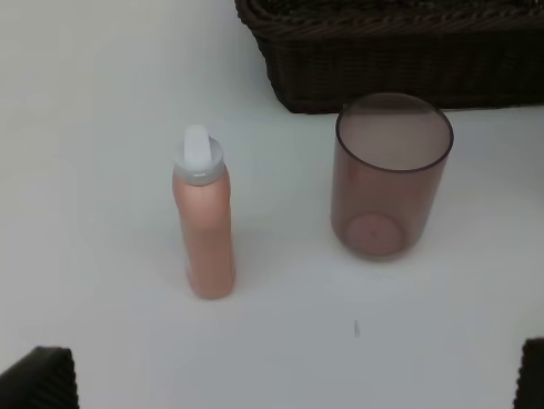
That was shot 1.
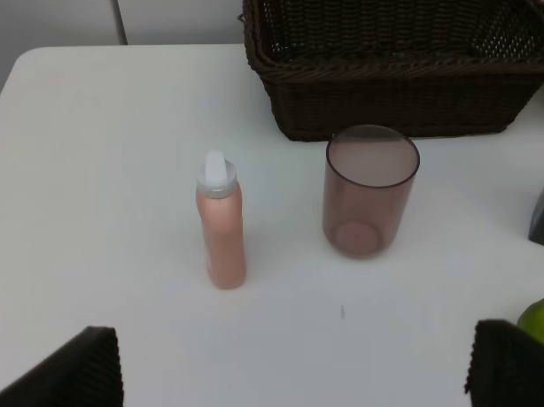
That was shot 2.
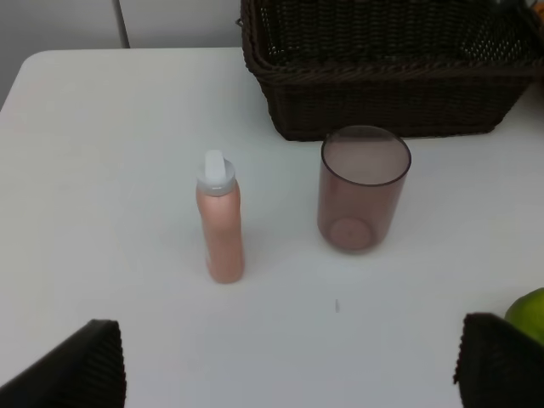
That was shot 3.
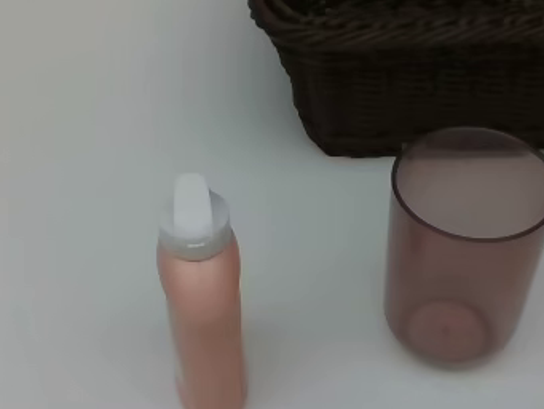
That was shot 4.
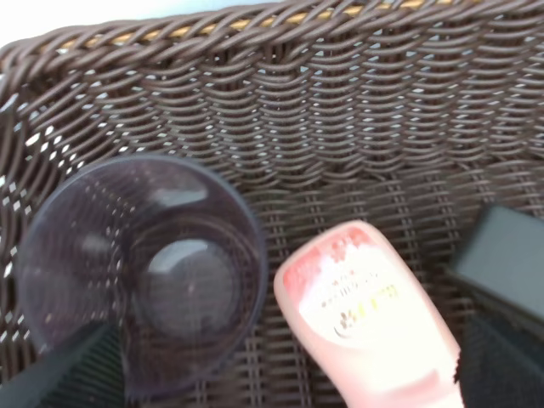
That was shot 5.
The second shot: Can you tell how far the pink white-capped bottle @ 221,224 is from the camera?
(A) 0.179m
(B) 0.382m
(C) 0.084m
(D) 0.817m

B

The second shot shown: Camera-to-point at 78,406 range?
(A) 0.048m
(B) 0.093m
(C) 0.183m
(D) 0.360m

B

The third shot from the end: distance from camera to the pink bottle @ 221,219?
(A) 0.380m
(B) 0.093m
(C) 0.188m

A

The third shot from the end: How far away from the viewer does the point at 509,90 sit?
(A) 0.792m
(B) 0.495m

B

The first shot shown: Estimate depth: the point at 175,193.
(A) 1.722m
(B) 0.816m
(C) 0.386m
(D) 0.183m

C

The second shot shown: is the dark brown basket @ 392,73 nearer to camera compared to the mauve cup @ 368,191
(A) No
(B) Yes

A

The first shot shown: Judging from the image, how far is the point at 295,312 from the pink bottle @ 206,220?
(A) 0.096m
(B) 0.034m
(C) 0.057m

A

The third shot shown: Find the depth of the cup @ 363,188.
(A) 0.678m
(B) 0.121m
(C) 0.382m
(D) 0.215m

C

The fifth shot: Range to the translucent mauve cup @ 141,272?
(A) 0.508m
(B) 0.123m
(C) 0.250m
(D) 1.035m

C

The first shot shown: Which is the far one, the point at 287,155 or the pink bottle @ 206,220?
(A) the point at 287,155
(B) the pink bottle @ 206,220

A

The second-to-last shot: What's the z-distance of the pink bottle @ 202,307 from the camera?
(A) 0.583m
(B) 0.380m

B

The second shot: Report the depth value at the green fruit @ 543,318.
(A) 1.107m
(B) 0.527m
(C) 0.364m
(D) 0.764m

C

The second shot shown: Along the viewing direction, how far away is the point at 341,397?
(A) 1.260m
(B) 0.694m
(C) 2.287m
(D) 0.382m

D

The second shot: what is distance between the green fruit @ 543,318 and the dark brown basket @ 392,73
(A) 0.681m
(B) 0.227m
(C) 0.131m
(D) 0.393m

B

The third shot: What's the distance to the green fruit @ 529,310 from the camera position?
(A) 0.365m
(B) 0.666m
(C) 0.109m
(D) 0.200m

A

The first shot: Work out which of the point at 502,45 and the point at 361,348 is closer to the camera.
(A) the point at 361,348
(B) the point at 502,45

A

